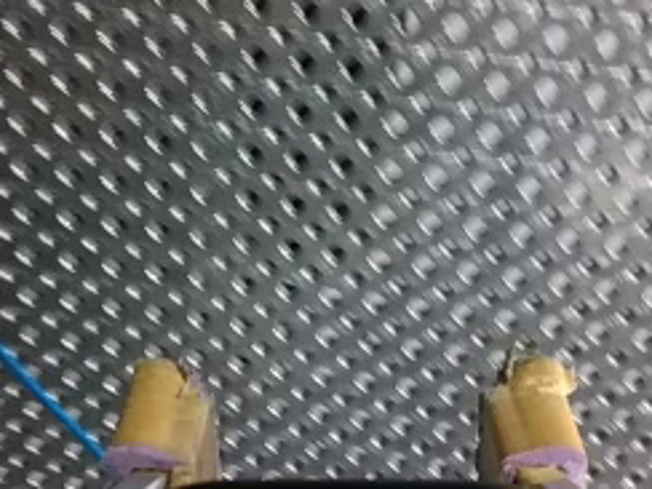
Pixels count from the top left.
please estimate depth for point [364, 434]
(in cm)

38.5

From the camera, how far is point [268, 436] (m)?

0.391

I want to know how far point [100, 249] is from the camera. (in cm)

37.1

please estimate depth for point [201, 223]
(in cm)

36.1

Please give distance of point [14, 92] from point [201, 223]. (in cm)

9.6

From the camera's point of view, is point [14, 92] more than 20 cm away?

Yes

